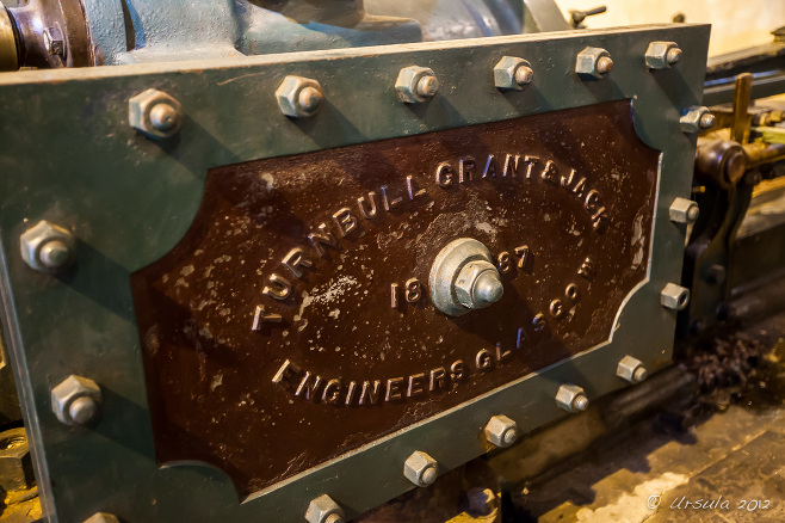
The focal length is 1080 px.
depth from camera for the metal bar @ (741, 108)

162.9 centimetres

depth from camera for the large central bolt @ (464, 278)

99.1 centimetres

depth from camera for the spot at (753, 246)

173.8 centimetres

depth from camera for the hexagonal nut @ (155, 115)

80.8 centimetres

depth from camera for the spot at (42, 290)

80.6 centimetres

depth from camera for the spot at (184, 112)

83.3 centimetres

